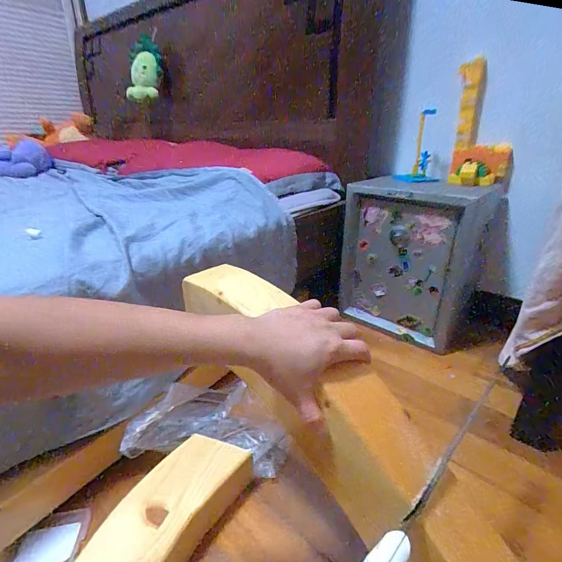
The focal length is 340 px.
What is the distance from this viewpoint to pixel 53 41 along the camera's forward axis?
67.39 inches

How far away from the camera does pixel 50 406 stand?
18.88 inches

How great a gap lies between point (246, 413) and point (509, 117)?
0.950 m

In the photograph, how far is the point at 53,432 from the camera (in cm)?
49.0

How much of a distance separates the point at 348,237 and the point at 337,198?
0.401 feet

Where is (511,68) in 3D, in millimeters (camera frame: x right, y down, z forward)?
(554, -512, 813)

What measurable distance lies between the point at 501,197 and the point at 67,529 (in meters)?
1.096

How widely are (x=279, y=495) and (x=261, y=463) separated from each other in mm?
57

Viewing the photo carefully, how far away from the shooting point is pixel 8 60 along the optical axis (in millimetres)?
1761

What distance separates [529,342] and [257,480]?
499 millimetres

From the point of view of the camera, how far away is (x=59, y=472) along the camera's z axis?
0.504m

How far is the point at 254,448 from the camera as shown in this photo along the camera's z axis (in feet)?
1.988

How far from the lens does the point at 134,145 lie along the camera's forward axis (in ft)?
4.669

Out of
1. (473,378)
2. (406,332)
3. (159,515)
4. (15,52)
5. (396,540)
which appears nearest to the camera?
(396,540)

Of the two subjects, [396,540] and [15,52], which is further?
[15,52]

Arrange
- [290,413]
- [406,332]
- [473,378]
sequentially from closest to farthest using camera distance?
1. [290,413]
2. [473,378]
3. [406,332]

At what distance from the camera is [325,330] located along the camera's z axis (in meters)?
0.332

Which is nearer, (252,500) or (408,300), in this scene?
(252,500)

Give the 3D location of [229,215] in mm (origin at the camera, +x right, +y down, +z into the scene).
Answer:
(-112, -141, 732)

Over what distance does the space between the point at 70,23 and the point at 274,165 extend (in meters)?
1.567

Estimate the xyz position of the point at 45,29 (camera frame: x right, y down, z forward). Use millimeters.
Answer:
(-1201, -1283, 1725)

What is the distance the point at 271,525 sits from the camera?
0.502 metres

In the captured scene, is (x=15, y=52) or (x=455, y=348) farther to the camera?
(x=15, y=52)
